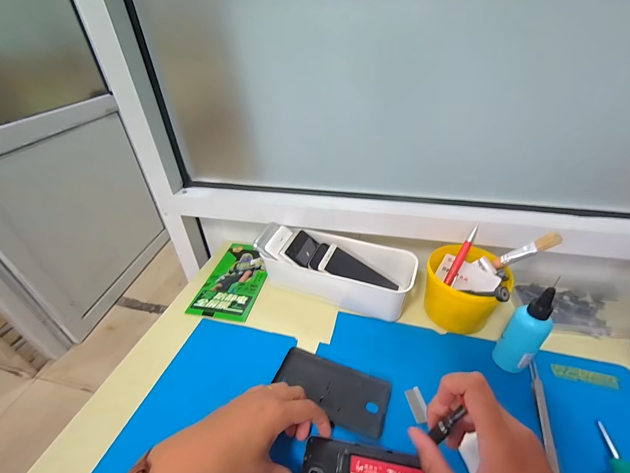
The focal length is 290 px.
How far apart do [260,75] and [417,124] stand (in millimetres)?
396

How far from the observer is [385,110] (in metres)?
0.724

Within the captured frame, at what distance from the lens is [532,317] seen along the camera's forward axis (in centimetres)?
34.2

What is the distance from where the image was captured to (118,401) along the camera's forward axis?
38.9 cm

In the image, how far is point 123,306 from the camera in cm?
149.8

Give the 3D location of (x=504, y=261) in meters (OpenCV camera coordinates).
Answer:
(0.264, 0.035, 0.407)

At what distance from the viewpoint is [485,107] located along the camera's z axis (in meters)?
0.699

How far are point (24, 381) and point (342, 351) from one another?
1.469 meters

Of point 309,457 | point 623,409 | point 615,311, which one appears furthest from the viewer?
point 615,311

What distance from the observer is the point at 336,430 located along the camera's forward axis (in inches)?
13.18

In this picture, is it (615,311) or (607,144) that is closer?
(615,311)

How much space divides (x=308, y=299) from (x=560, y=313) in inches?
15.39

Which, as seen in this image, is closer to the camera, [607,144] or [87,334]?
[607,144]

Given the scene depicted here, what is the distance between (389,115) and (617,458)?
0.692 meters

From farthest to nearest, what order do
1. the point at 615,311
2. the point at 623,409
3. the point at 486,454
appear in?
1. the point at 615,311
2. the point at 623,409
3. the point at 486,454

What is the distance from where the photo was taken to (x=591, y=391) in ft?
1.184

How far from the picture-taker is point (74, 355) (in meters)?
1.288

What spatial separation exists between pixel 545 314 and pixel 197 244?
61.7 cm

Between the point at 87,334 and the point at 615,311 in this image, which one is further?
the point at 87,334

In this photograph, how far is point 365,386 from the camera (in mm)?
372

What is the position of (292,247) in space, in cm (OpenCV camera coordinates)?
(-3.7, 1.9, 48.0)

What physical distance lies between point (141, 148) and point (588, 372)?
2.468ft

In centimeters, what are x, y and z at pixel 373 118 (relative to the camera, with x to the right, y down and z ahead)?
(14.7, -29.6, 73.5)
